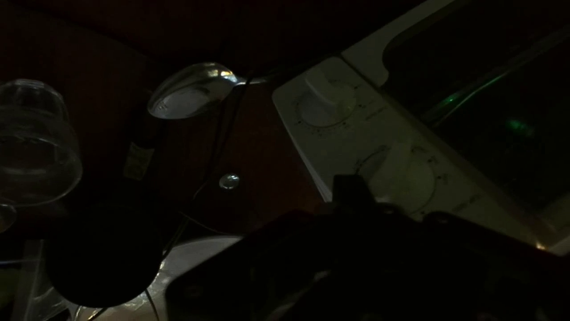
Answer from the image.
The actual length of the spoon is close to 62 mm.
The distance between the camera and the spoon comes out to 220 mm.
